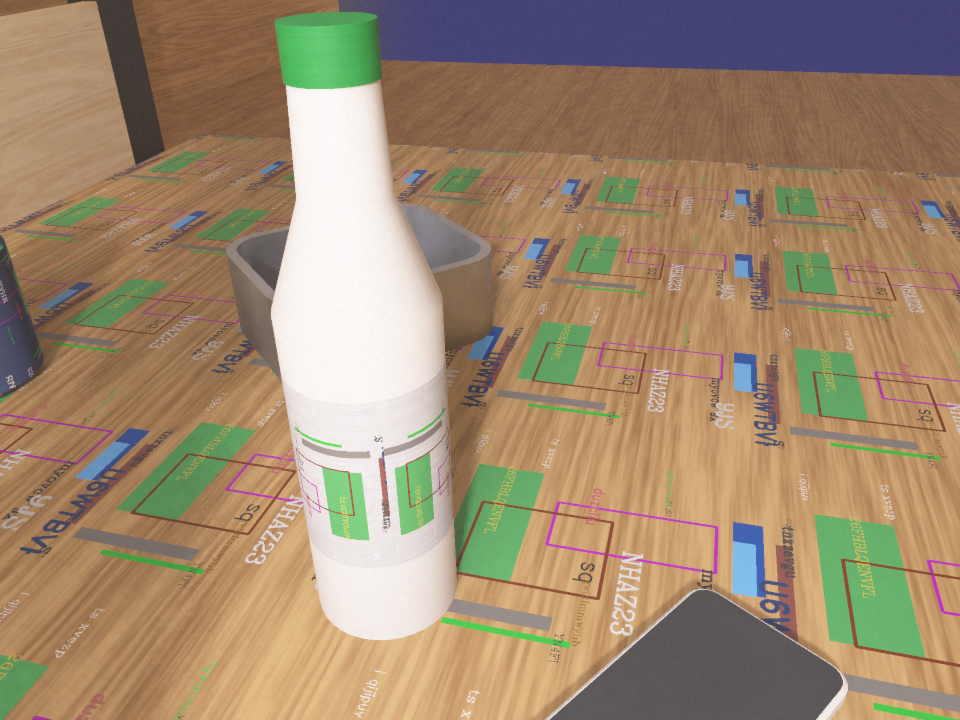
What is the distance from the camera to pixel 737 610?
12.92 inches

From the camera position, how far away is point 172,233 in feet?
2.397

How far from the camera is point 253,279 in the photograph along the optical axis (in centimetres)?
49.9

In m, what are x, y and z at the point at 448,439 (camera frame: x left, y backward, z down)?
(0.012, -0.311, 0.031)

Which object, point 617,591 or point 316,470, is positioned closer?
point 316,470

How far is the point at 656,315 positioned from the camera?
0.571m

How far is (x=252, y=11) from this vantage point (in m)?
4.413

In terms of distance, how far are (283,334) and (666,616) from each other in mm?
188

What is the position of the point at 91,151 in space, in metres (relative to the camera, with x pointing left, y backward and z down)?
(0.485, -1.012, -0.261)

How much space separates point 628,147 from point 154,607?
301.8 centimetres

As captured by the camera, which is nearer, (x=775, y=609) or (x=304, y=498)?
(x=304, y=498)

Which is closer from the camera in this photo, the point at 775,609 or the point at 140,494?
the point at 775,609

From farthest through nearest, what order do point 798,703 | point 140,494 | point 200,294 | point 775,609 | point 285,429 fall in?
point 200,294, point 285,429, point 140,494, point 775,609, point 798,703

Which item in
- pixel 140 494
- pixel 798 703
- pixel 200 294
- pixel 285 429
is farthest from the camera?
pixel 200 294

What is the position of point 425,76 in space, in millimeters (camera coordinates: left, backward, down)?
(296, -4399, -1539)

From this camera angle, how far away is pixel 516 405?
476 mm

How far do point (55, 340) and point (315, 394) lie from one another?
1.223 ft

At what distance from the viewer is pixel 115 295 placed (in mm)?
620

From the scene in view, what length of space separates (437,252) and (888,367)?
0.312m

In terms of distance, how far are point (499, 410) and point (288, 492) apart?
130 mm

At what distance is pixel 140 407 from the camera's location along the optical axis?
1.586 feet

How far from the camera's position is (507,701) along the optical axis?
0.303 meters

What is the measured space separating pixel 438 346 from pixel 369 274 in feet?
0.132
